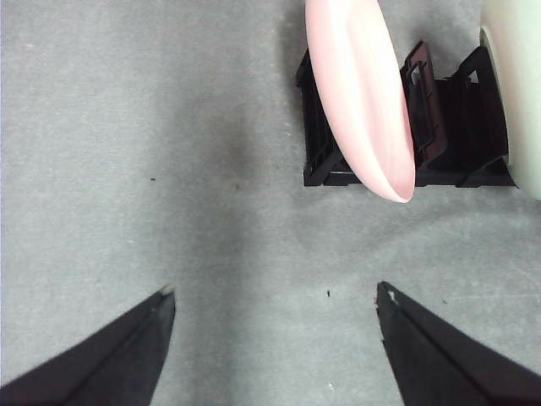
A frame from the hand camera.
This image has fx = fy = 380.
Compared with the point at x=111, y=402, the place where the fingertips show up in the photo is higher.
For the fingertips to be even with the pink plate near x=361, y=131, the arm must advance 0.127 metres.
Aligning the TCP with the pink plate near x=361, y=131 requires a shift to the right.
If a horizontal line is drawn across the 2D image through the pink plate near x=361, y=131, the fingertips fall below it.
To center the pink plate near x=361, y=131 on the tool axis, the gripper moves 0.050 metres to the right and 0.030 metres up.
